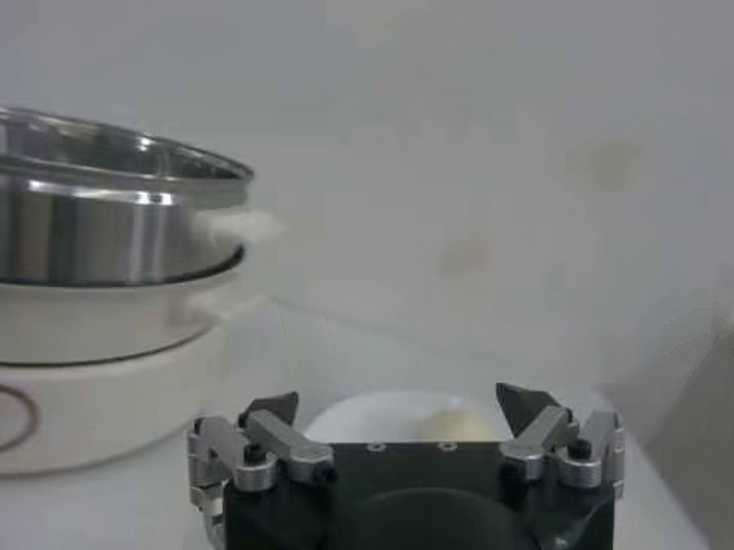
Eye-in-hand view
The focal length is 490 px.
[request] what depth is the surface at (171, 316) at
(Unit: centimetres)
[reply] 35.4 cm
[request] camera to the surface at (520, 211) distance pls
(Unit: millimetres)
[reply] 669 mm
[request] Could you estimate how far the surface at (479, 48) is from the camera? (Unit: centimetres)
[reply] 63.3 cm
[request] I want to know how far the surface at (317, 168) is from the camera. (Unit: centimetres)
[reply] 69.5 cm
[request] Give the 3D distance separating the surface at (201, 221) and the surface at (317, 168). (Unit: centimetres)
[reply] 36.2 cm
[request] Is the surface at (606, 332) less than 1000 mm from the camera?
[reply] yes
